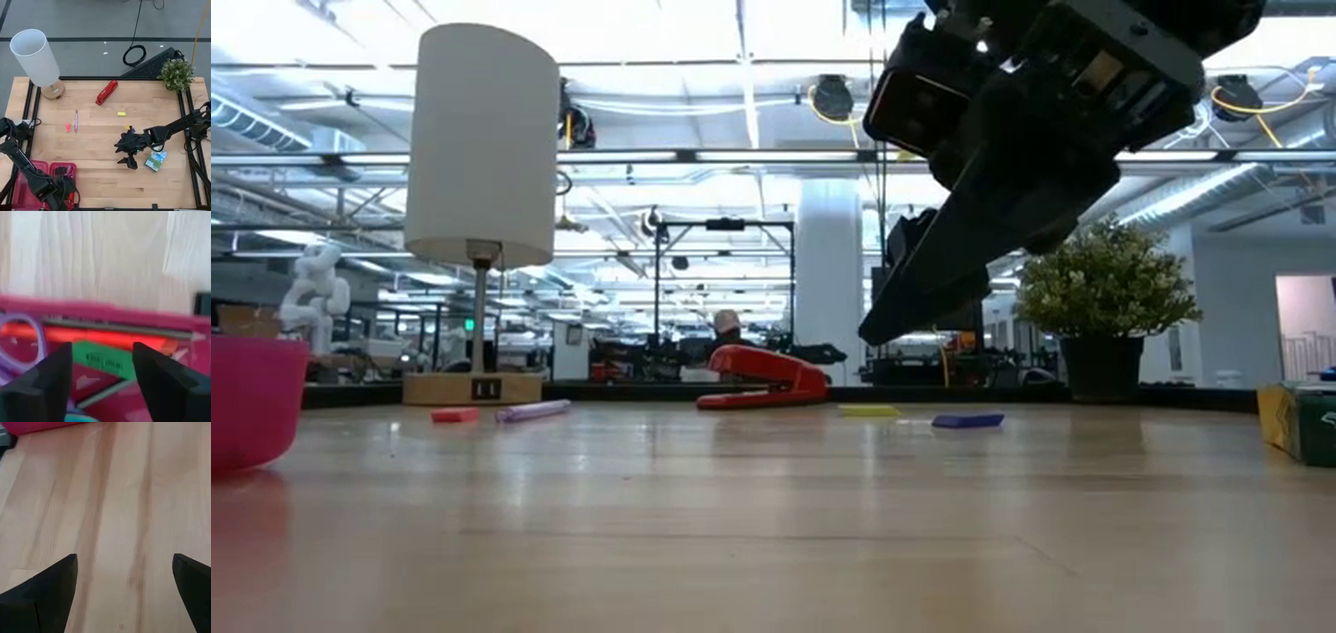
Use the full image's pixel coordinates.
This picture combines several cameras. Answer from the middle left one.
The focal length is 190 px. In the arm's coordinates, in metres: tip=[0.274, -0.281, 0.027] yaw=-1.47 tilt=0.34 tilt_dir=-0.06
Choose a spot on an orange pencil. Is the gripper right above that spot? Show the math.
Orange pencil: pixel (91, 335)
Where the gripper would land: (98, 344)
Error right in the image ~ -0.004 m
Error up in the image ~ 0.006 m
Image right, in the arm's axes = (cos(yaw), sin(yaw)) = (cos(-1.47), sin(-1.47)) = (0.101, -0.995)
Image up, in the arm's axes = (-sin(yaw), cos(yaw)) = (0.995, 0.101)
Move = error right * image right + error up * image up = -0.004 * (0.101, -0.995) + 0.006 * (0.995, 0.101) = (0.006, 0.005) m
Target = tip + move = (0.274, -0.281) + (0.006, 0.005) = (0.280, -0.276) m
Length of the move = sqrt(0.006**2 + 0.005**2) = 0.008 m
Lined up (within 0.02 m)? 0.008 < 0.02, so yes
